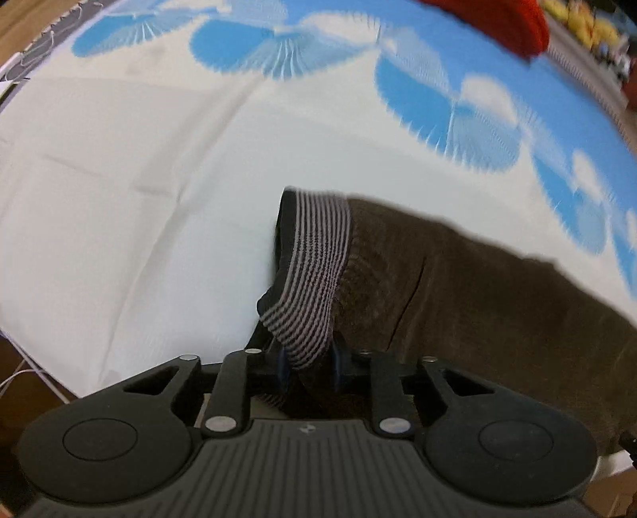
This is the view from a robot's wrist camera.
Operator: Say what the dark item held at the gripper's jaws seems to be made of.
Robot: Soft fabric
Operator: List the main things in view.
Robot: A black gripper, a brown garment with a banded edge, a white and blue cloth, a red item at the top, and some yellow and red items in the top right corner.
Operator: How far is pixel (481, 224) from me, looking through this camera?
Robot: Roughly 30.7 centimeters from the viewpoint.
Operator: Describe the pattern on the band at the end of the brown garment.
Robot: It has thin, alternating light and dark stripes.
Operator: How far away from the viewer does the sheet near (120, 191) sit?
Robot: It's 25.0 centimeters away.
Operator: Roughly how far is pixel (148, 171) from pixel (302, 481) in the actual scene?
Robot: Around 30.5 centimeters, point to point.
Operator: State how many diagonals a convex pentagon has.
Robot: A convex pentagon has five diagonals.
